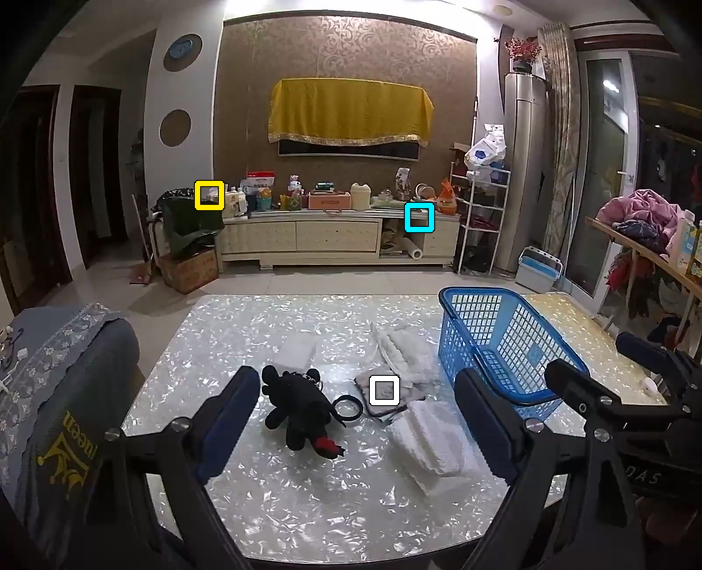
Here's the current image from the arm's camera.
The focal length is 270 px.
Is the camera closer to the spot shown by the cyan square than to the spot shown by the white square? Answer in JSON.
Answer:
{"value": false}
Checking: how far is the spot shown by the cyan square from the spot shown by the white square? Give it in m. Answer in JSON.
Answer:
{"value_m": 1.58}
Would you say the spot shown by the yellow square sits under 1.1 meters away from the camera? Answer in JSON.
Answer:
{"value": false}
